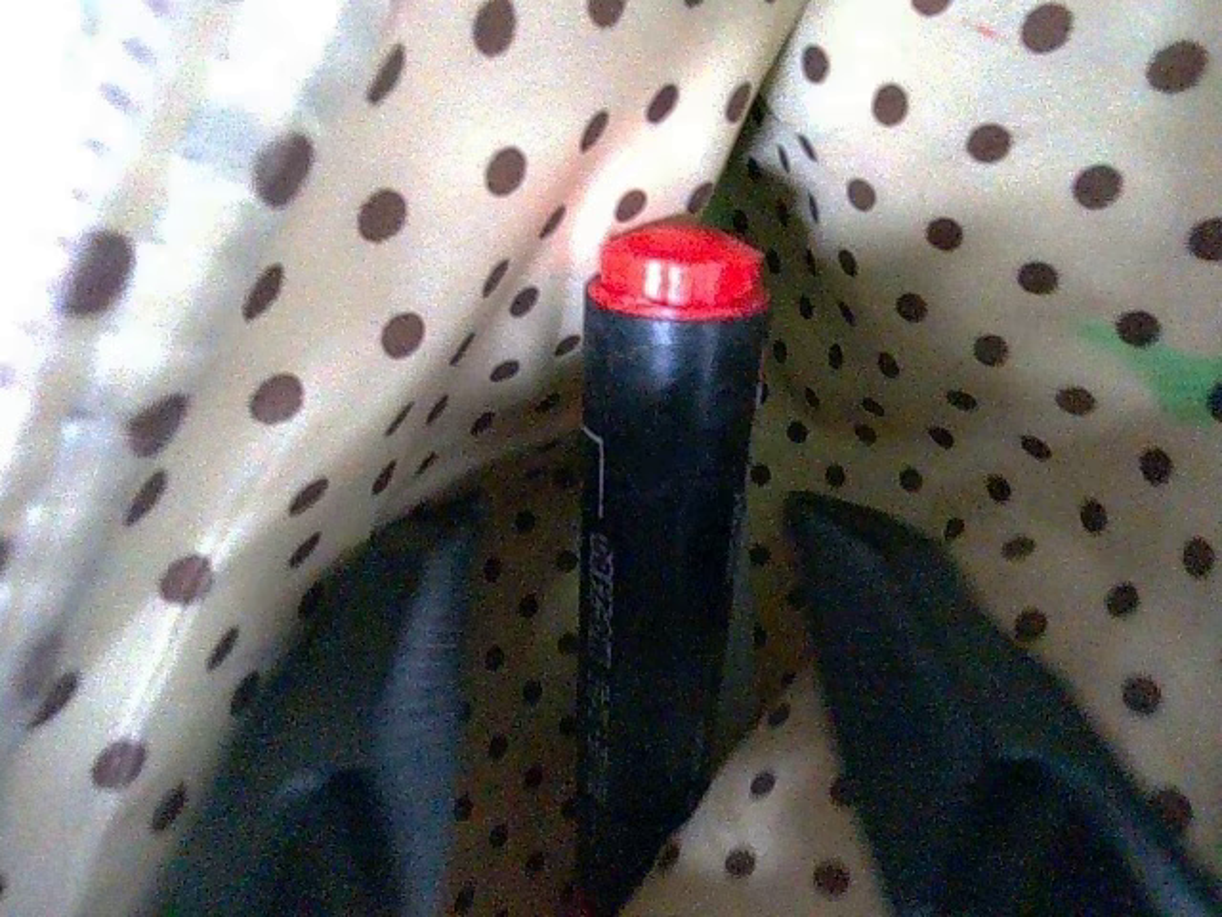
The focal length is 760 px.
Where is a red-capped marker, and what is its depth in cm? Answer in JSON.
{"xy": [659, 554], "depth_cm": 9.4}
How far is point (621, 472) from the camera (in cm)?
9.0
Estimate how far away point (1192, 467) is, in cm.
8.2
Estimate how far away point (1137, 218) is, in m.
0.08
